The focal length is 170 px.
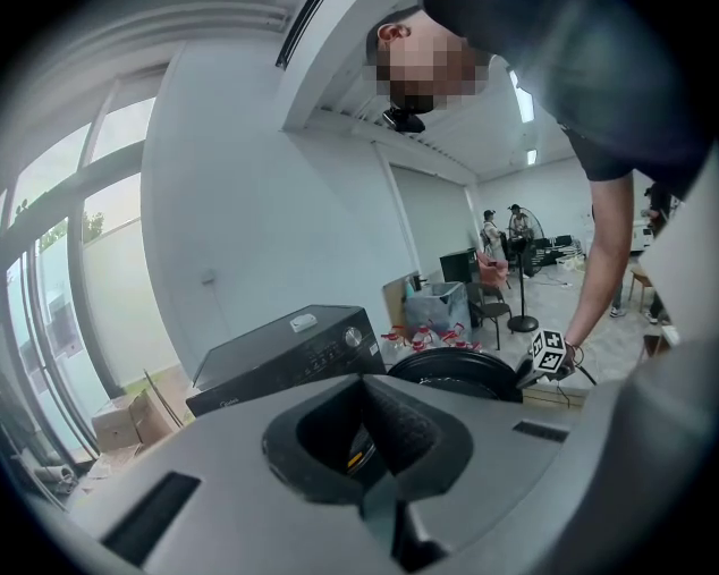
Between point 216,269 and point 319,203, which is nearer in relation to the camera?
point 216,269

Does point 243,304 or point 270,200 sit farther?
point 270,200

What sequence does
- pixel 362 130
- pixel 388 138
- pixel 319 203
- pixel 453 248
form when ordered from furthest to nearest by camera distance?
pixel 453 248 → pixel 388 138 → pixel 362 130 → pixel 319 203

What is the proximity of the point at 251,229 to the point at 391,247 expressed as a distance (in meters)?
1.395

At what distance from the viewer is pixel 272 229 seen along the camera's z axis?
1158 millimetres

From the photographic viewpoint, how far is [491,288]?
6.336ft

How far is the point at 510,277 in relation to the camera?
346.0 centimetres

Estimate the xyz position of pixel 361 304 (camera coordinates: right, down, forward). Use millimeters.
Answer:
(16, 159, 1588)

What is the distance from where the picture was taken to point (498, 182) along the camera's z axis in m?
3.807

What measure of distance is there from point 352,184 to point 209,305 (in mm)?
1645

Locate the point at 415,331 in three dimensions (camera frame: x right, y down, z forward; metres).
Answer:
(0.643, 0.508, 1.877)

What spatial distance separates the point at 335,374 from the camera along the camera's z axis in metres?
0.496

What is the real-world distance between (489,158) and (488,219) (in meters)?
1.598

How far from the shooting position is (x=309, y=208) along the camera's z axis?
1330 mm

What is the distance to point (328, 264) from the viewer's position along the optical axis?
4.634 feet

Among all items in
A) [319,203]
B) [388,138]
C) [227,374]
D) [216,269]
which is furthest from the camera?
[388,138]

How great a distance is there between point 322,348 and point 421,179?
3306 millimetres

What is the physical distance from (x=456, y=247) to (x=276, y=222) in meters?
3.454

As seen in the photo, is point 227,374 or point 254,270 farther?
point 254,270

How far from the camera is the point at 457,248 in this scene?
334.8cm

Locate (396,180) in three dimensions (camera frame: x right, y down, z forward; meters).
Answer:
(0.547, -1.583, 2.272)

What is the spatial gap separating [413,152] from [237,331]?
320.8cm

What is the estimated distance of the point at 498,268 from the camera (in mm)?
2785
